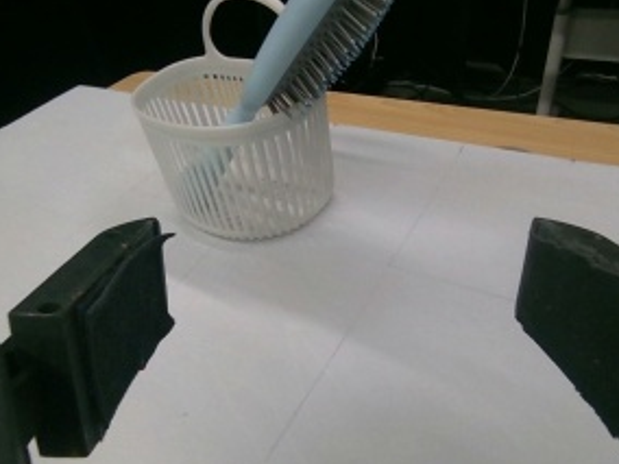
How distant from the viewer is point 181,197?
32.4 cm

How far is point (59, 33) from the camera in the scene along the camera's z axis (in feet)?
4.075

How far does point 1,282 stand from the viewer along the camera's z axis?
0.335 meters

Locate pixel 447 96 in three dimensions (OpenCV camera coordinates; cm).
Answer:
(51.4, -50.3, 176.6)

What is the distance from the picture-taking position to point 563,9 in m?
1.361

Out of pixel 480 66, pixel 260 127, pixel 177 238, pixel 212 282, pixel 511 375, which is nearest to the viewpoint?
pixel 511 375

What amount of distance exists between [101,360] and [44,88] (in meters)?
1.391

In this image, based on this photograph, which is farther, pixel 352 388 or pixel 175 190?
pixel 175 190

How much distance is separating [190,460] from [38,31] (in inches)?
51.60

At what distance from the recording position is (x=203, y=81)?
0.365 meters

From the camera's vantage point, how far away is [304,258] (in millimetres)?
310

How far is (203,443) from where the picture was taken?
223 mm

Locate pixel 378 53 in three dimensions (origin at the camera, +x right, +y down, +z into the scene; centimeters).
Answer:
(26.7, -69.7, 184.8)

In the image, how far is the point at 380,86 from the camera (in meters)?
1.845

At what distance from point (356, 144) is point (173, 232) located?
170 millimetres

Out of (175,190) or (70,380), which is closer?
(70,380)

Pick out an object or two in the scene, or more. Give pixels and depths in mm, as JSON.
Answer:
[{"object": "basket", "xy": [240, 179], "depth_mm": 289}, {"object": "brush", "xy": [312, 29], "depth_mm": 225}]

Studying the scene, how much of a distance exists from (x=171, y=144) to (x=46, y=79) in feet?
3.841
